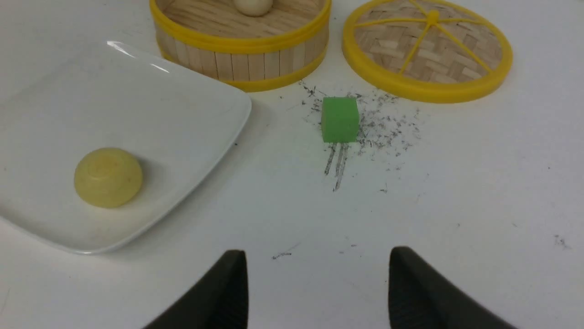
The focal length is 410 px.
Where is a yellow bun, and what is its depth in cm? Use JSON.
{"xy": [108, 177], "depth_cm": 31.9}
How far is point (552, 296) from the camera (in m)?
0.098
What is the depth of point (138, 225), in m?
0.331
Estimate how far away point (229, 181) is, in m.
0.366
